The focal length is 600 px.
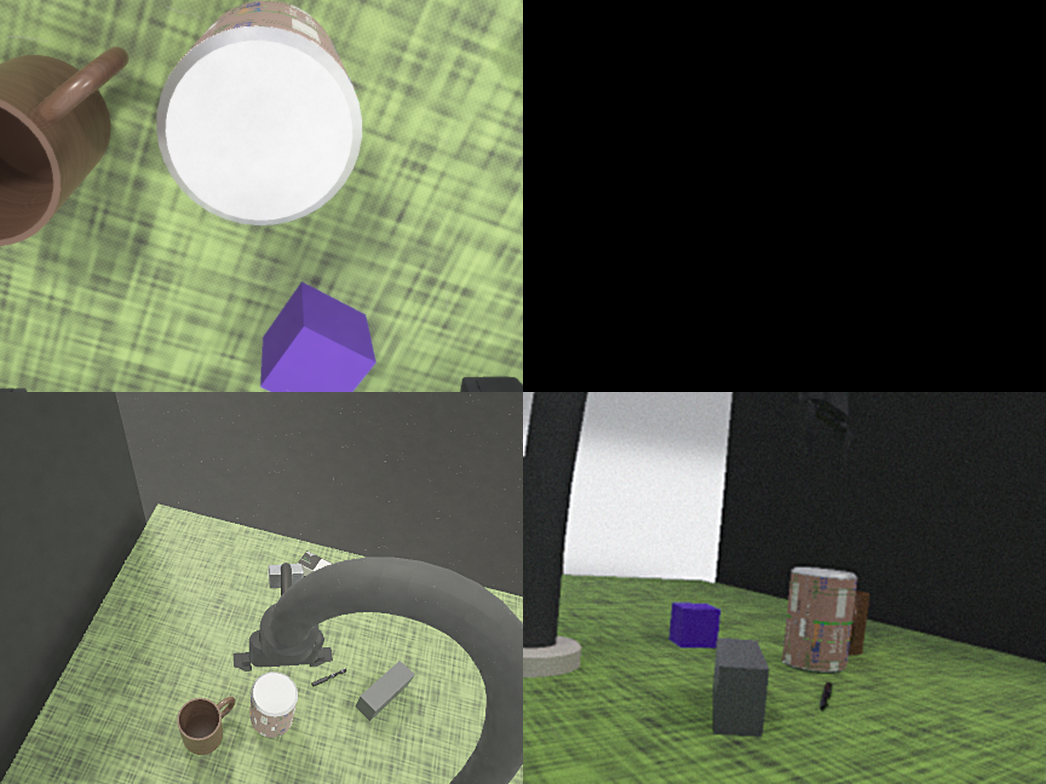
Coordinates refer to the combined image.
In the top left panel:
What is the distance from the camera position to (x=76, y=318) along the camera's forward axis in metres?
0.379

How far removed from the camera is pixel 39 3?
1.012 ft

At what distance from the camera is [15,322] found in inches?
15.02

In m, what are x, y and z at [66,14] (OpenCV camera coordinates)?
(-0.096, -0.090, 0.310)

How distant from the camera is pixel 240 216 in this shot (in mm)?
228

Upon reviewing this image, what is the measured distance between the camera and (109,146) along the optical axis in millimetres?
335

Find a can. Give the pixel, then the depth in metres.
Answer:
(260,116), 0.213 metres

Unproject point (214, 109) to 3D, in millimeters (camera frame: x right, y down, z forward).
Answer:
(-16, -30, 212)

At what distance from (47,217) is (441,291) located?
0.754 feet

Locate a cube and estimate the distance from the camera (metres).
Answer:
(316, 350), 0.326 metres

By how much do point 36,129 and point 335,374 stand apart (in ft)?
0.655

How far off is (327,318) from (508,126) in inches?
5.77

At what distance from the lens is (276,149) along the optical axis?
0.217m

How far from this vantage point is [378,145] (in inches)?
12.96

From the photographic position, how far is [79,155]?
0.282 meters
